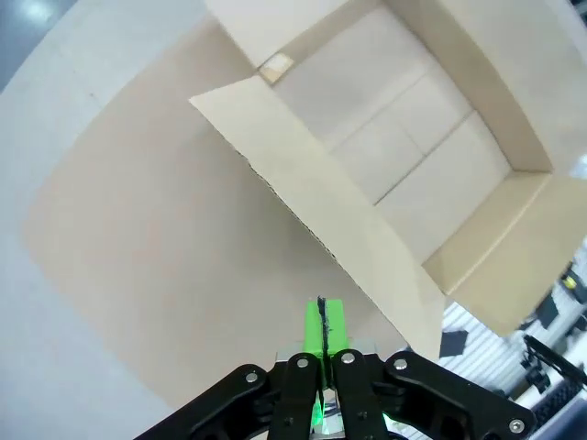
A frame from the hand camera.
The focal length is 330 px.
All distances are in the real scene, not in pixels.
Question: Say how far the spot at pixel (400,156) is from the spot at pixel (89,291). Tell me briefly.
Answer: About 53.1 centimetres.

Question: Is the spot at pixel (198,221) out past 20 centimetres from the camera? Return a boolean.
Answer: True

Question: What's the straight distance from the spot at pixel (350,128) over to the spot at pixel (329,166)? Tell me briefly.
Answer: Close to 13.9 centimetres.

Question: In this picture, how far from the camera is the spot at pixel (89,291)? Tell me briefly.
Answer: 46.9 centimetres from the camera.

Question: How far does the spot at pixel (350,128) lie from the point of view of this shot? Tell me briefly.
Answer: 44.8 centimetres.

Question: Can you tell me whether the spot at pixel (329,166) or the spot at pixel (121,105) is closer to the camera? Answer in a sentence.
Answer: It looks like the spot at pixel (329,166) is nearer.

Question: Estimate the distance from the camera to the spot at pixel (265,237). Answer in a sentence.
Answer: It's roughly 46.7 centimetres from the lens.

